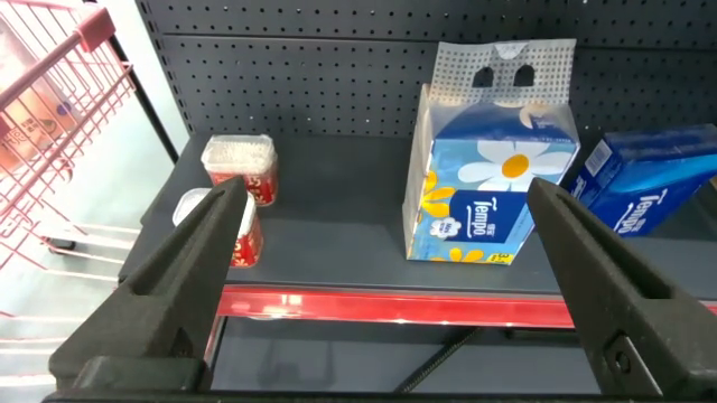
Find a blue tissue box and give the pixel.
(492, 191)

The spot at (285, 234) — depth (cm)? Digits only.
50.3

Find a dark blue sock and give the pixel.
Not in view.

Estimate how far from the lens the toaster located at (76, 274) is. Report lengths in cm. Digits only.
Not in this picture.

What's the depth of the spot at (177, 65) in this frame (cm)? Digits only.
56.4

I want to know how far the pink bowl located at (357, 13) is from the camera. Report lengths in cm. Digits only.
Not found.

